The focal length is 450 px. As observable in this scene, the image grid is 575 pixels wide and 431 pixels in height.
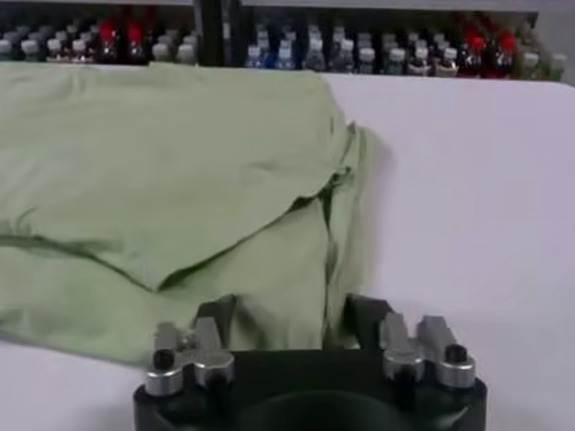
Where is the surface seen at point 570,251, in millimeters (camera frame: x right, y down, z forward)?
(173, 22, 272)

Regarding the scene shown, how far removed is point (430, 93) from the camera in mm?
438

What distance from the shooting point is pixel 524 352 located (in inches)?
8.52

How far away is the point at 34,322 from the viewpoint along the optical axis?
21.8cm

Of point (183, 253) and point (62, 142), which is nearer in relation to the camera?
point (183, 253)

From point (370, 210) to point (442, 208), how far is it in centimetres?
4.9

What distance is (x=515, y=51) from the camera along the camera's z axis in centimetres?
116.2

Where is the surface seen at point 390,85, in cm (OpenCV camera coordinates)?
(10.4, -13.1, 44.9)

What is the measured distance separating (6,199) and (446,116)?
35.5 centimetres

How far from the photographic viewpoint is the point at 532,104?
427 millimetres

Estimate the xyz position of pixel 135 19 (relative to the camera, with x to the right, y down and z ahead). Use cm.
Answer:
(-43.8, -56.3, 126.8)

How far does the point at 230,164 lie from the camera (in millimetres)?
324

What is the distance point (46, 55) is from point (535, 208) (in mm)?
1317

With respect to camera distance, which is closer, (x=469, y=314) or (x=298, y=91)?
(x=469, y=314)

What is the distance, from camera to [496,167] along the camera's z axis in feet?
1.116

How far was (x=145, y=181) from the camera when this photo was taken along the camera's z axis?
1.011 ft

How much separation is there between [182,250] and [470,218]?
186 millimetres

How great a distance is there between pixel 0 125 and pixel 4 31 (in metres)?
1.188

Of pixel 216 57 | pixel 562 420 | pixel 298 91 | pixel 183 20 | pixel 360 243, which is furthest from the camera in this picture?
pixel 183 20

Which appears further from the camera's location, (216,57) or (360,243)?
(216,57)

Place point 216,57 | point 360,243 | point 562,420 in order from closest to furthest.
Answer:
point 562,420 < point 360,243 < point 216,57

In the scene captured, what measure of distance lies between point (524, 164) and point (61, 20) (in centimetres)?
144.2

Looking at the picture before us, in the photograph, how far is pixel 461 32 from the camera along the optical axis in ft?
4.058
